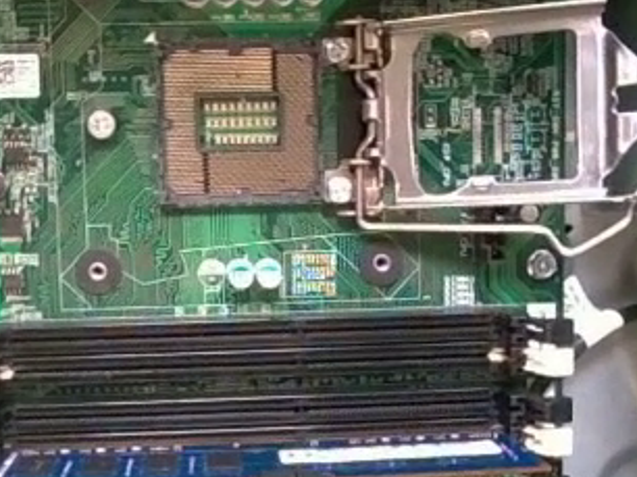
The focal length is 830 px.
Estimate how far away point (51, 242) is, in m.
0.22
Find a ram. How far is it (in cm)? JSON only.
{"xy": [196, 455], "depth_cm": 20.7}
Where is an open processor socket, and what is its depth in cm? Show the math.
Location: (240, 121)
Edge pixels: (237, 49), (242, 203)
Size in pixels = √((242 - 237)² + (203 - 49)²) = 154 px
Real size ≈ 4.0 cm
Distance = focal length · real size / size in pixels = 830 · 4.0 / 154 = 21.6 cm
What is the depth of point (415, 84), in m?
0.21
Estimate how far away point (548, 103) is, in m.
0.22
